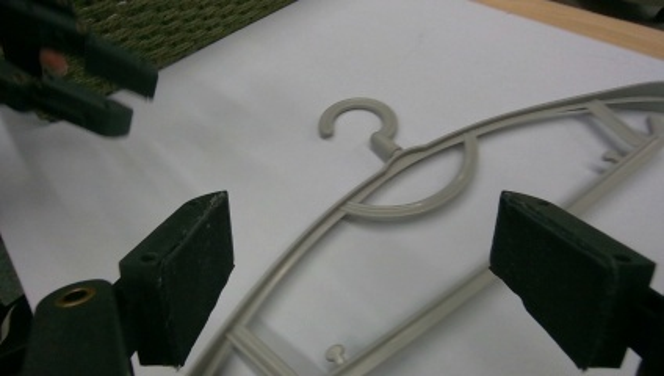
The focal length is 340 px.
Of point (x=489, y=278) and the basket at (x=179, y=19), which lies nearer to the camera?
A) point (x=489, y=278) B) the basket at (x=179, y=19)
A)

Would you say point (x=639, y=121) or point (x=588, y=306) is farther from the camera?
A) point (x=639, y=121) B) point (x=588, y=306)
A)

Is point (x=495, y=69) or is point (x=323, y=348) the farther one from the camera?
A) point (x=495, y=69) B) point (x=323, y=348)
A)

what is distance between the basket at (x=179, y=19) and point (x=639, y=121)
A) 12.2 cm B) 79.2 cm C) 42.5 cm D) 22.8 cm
C)

